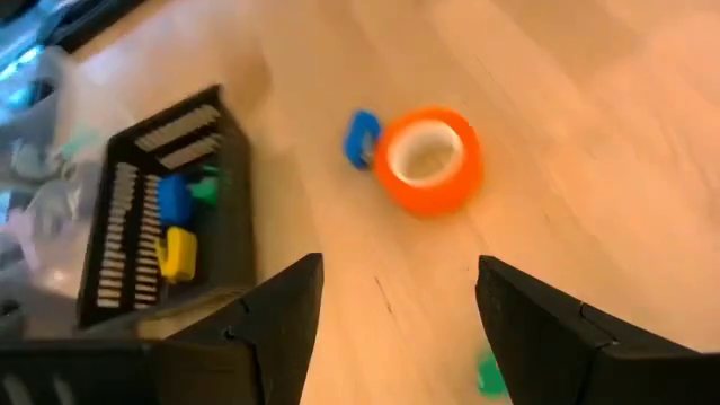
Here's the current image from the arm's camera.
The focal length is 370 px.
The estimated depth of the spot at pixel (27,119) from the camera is 0.435m.
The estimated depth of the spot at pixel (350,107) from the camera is 0.288m.
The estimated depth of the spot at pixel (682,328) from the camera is 0.161m.
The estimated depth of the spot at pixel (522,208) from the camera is 0.208m.
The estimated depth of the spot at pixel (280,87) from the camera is 0.330m.
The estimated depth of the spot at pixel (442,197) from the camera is 0.210m.
